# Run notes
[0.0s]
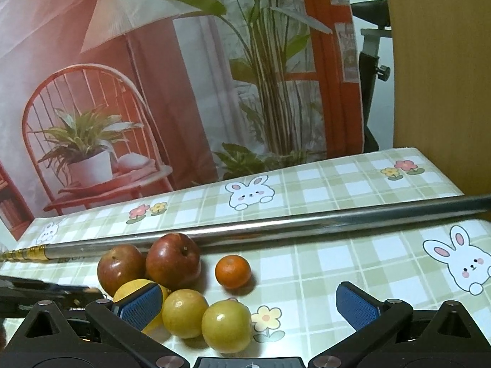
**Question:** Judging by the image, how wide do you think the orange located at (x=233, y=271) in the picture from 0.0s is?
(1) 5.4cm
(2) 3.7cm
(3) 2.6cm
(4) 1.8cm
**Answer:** 2

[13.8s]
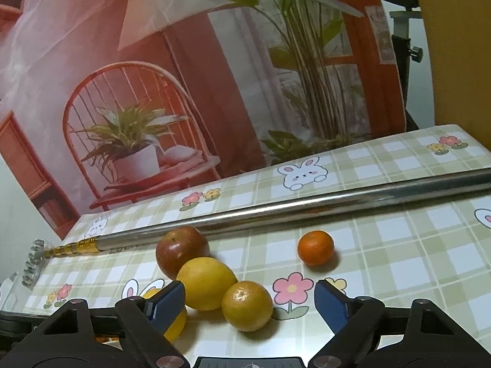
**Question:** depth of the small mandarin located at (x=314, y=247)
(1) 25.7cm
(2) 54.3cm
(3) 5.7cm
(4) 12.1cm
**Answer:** 1

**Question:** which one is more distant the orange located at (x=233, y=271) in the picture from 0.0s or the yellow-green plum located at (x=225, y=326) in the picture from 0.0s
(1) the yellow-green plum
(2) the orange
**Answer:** 2

